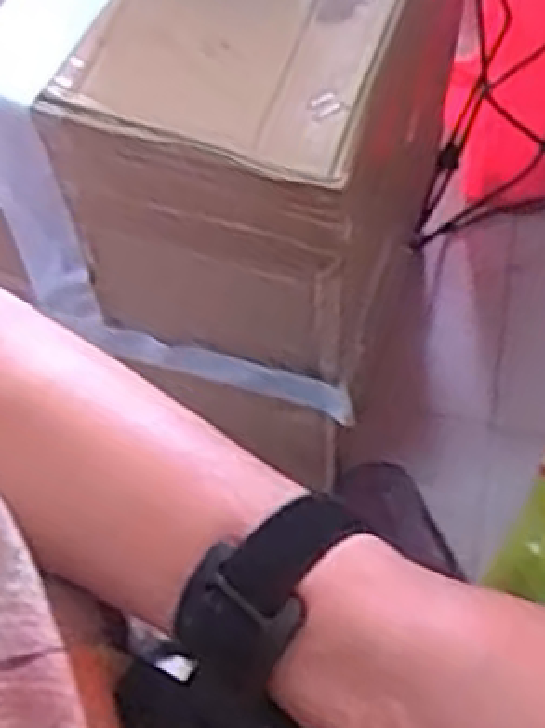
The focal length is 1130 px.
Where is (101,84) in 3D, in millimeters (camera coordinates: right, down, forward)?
(-79, -129, 524)

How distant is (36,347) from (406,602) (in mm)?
155

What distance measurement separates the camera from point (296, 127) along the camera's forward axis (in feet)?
1.679

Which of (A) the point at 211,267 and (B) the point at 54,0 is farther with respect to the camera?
(A) the point at 211,267

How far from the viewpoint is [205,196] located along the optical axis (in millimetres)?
554

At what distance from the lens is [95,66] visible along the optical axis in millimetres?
528

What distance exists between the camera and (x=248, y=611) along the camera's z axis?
30.2 cm

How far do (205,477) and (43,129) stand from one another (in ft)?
0.860

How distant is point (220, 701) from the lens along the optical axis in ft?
1.047

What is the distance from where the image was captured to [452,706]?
26.8 cm

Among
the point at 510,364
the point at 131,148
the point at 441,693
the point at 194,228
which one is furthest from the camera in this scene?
the point at 510,364

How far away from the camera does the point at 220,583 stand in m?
0.308

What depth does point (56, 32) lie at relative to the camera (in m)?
0.538

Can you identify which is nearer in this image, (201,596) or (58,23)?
(201,596)

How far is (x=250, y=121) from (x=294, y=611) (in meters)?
0.277

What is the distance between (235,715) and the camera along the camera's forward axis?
1.040 feet

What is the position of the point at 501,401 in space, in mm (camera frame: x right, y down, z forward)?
(198, 32, 973)

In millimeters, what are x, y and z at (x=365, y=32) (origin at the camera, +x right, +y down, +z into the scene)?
(44, -159, 533)

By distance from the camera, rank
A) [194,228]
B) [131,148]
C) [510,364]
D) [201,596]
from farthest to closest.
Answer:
[510,364] > [194,228] > [131,148] > [201,596]

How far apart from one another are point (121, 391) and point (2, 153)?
254 millimetres

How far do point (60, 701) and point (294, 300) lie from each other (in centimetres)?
33.4

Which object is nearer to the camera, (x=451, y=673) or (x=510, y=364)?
(x=451, y=673)

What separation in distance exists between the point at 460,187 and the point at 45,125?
530 millimetres
